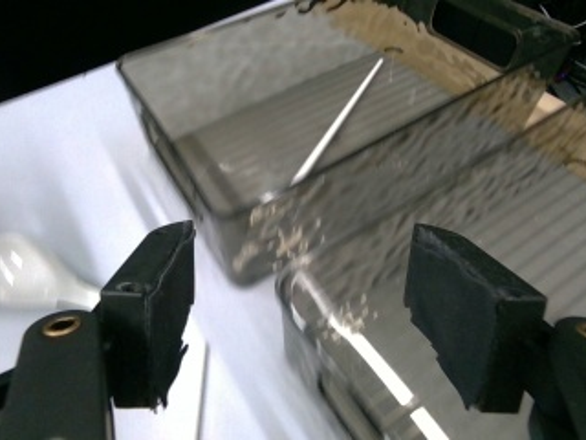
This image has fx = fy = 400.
**Which is nearer to the camera, would you say: the spot at <21, 180> or the spot at <284, 263>?**
the spot at <284, 263>

**Let me know the depth of the spot at <522, 418>. [centimeters]**
19.8 cm

**Looking at this photo, would you say the spot at <108, 43> is nearer to the camera than the spot at <174, 107>?**
no

**what is distance of the spot at <55, 275> to the camera
[centimeters]**
23.3 cm

**What is the Euclidean distance between the spot at <21, 180> and the spot at <284, 263> (centimeters)?**
22.4 cm

**Judging from the image, how far is the spot at <55, 275> from the spot at <174, 107> (centimeters)?**
14.9 cm

**How far into the scene is the spot at <116, 356>, counting from the camera (centimeters)?**
6.8 cm

